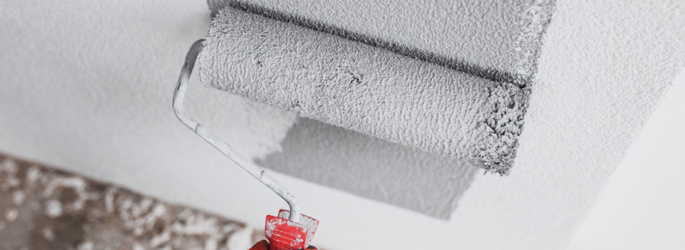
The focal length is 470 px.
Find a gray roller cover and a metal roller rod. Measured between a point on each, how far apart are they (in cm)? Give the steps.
Gray roller cover: at (365, 90), depth ≈ 33.3 cm
Metal roller rod: at (221, 143), depth ≈ 36.8 cm
Difference across the image ≈ 11.7 cm
Depth difference = 36.8 - 33.3 = 3.5 cm
Distance = √(difference across the image² + depth difference²) = √(11.7² + 3.5²) = 12.2 cm
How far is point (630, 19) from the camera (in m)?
0.298
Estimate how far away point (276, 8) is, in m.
0.361
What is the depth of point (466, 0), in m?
0.311
